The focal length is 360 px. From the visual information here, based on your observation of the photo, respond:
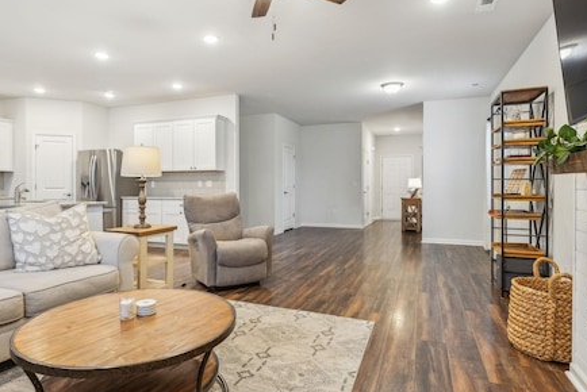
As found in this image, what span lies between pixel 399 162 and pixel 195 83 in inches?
279

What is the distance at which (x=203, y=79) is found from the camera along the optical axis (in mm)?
5094

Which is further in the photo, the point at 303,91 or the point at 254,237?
the point at 303,91

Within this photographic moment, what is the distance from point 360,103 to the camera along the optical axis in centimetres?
680

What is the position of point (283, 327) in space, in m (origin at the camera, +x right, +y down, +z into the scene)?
(-0.08, 0.99, 2.73)

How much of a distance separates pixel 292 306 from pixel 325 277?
1081 millimetres

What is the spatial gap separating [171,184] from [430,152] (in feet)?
15.6

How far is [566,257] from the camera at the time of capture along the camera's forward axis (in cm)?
311

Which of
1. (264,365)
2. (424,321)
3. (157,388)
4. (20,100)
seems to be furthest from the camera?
(20,100)

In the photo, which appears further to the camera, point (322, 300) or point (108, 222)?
point (108, 222)

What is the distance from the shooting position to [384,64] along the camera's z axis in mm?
4616

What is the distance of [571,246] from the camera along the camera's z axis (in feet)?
9.81

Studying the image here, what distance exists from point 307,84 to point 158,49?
2.31 metres

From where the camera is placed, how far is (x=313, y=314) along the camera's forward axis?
3.02 metres

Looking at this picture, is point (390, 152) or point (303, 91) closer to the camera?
point (303, 91)

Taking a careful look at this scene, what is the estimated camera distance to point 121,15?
312 cm

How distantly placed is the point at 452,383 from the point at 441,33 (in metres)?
3.17

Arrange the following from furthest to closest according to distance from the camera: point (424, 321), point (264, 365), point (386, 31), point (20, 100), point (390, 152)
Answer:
point (390, 152) > point (20, 100) > point (386, 31) > point (424, 321) > point (264, 365)

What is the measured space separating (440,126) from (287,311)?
4.91 metres

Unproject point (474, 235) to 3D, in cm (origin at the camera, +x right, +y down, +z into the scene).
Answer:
(310, 69, 651)

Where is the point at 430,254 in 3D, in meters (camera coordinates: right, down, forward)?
(2.05, 0.88, 5.63)

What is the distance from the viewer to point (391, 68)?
15.7 ft

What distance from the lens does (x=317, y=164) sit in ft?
30.0
